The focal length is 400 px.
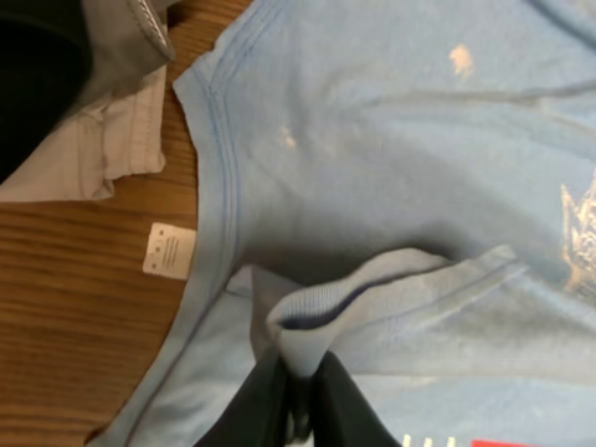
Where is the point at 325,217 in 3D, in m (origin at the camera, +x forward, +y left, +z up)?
(0.224, -0.015, 0.003)

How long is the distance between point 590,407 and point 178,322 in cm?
26.5

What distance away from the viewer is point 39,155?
16.7cm

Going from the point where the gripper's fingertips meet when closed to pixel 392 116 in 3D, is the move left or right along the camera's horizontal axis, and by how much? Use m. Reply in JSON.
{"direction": "right", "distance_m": 0.053}

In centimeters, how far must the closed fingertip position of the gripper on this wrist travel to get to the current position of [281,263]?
12.7

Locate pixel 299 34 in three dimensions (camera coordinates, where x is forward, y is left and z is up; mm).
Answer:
(215, -1, 101)

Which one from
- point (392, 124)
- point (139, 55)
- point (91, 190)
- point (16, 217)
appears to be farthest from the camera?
point (392, 124)

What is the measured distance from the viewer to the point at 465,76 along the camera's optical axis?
0.236 m

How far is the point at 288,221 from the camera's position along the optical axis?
0.220 m

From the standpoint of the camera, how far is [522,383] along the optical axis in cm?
24.4

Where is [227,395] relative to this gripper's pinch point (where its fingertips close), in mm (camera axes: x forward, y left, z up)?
(120, 38, -58)

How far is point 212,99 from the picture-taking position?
8.22 inches

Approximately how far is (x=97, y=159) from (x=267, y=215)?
86 millimetres

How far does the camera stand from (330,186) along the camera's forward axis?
8.79 inches

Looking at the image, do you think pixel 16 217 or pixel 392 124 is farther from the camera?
pixel 392 124

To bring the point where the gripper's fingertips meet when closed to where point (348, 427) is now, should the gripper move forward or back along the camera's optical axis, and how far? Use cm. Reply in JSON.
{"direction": "back", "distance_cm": 3.6}

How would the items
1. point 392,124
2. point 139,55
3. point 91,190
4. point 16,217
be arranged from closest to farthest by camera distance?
point 139,55, point 91,190, point 16,217, point 392,124

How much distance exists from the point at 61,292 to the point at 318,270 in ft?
0.433

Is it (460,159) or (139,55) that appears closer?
(139,55)

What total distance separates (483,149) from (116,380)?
24.3 cm

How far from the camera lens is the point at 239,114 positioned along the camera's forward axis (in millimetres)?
212

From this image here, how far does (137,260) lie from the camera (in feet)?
0.680

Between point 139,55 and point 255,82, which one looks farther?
point 255,82

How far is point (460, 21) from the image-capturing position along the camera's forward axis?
0.232 meters

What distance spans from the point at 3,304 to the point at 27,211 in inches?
1.86

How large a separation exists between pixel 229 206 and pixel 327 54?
0.099 metres

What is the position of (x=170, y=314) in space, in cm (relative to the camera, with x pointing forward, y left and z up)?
(21.2, 6.7, -4.8)
